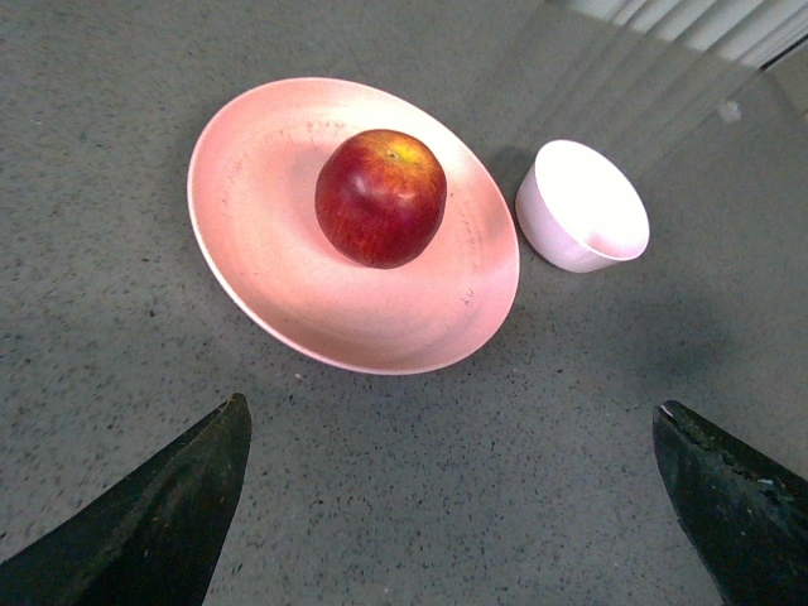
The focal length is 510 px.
(1) How much does the wrist need to advance for the fingertips to be even with the plate at <410, 318>?
Solution: approximately 199 millimetres
